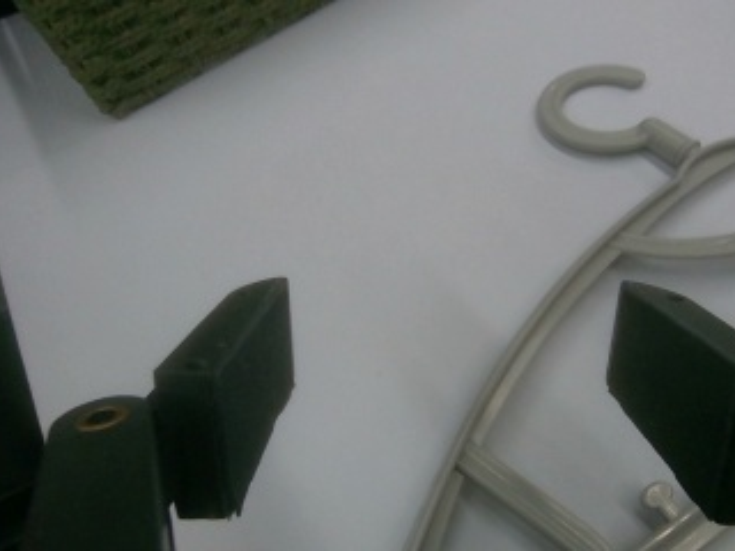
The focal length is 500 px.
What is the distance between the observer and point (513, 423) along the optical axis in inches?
6.66

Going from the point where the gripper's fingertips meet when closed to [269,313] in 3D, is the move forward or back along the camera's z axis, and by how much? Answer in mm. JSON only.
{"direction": "back", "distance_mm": 21}

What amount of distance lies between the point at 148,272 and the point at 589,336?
0.641 ft

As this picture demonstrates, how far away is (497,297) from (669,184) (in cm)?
8.5

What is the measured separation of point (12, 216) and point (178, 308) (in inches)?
5.07

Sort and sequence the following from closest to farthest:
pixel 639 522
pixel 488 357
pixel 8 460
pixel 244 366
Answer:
pixel 244 366
pixel 639 522
pixel 488 357
pixel 8 460

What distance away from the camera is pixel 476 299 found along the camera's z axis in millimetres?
198

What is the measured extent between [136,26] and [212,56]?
44 millimetres

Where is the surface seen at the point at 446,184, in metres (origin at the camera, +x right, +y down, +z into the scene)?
(0.038, -0.043, 0.233)

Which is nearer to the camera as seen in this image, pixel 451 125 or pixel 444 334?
pixel 444 334

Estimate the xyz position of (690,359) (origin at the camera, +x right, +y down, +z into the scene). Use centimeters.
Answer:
(5.1, 1.3, 7.4)

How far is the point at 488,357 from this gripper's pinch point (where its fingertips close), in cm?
8.1

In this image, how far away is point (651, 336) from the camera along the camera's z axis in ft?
0.278

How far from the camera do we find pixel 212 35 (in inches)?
12.15

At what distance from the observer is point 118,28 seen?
0.282 metres

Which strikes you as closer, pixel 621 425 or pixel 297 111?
pixel 621 425

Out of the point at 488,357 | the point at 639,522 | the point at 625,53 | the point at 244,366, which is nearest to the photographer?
the point at 244,366

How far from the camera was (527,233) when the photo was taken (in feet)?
0.688

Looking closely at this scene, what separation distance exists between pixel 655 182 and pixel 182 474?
0.217 m

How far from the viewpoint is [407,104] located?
26.9cm

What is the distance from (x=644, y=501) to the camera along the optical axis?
142 millimetres

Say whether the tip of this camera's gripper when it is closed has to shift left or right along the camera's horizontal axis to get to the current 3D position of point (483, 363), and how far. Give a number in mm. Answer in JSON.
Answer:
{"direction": "right", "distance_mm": 26}

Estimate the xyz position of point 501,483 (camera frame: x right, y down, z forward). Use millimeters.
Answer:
(43, 66, 155)

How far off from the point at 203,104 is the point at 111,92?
0.051 m

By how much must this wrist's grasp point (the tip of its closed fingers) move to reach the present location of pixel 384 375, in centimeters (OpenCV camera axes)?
(-1.1, 3.1, 7.7)

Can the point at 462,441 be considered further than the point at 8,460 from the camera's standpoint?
No

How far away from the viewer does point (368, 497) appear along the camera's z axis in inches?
6.57
